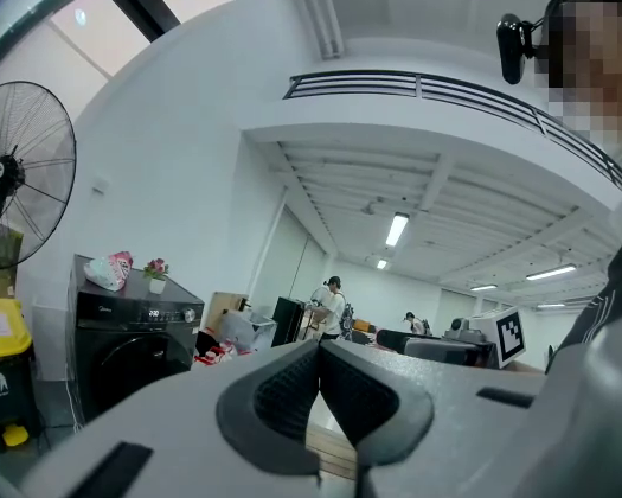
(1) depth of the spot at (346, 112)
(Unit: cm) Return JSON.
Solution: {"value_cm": 129.0}
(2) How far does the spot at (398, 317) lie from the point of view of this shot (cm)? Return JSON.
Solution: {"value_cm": 525.4}
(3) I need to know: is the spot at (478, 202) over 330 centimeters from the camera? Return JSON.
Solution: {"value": false}
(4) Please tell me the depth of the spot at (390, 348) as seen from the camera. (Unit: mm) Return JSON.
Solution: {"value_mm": 232}
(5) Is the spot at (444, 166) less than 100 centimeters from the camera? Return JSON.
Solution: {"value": false}
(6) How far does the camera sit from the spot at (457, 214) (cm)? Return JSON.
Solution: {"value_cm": 206.1}
